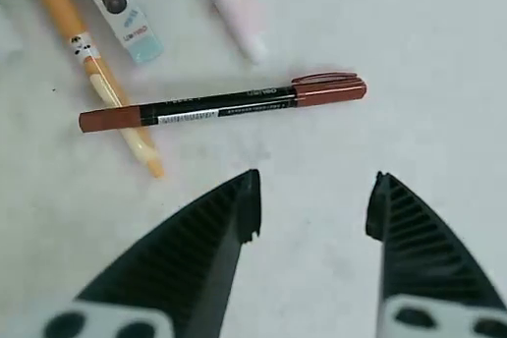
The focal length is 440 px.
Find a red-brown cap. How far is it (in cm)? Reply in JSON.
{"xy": [329, 87], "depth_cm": 21.8}
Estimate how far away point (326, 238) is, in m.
0.240
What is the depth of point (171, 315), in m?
0.079
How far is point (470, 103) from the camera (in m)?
0.251
